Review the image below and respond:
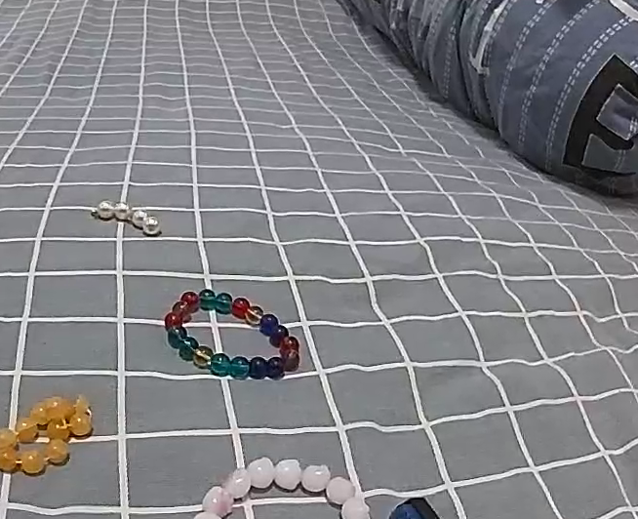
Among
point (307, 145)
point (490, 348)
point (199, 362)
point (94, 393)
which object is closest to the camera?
point (94, 393)

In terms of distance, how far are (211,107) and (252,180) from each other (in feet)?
0.569

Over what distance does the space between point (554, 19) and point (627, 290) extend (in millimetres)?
275

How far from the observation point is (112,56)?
691 mm

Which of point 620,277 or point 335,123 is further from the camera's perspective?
point 335,123

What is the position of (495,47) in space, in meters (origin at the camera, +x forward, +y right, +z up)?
(0.604, 0.198, 0.228)

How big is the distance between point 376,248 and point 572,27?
1.073 feet

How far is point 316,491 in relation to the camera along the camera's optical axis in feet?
0.774

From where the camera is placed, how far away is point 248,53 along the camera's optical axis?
76.7 cm

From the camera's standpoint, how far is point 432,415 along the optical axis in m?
0.285

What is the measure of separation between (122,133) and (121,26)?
39.8 cm

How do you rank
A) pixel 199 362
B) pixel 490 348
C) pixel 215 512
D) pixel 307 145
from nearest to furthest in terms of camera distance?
pixel 215 512 → pixel 199 362 → pixel 490 348 → pixel 307 145

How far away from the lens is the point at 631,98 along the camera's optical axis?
485mm

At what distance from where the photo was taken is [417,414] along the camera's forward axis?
0.931ft

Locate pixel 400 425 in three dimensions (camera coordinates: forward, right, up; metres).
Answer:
(0.275, 0.040, -0.076)

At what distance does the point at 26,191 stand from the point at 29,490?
0.238 meters

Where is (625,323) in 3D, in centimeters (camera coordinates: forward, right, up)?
(38.0, 21.7, -3.5)

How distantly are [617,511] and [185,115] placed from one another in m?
0.475

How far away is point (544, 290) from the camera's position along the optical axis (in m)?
0.390

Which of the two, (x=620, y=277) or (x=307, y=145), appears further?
(x=307, y=145)

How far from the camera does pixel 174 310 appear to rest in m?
0.300

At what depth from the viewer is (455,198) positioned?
47.1 centimetres

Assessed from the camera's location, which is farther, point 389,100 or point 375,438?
point 389,100
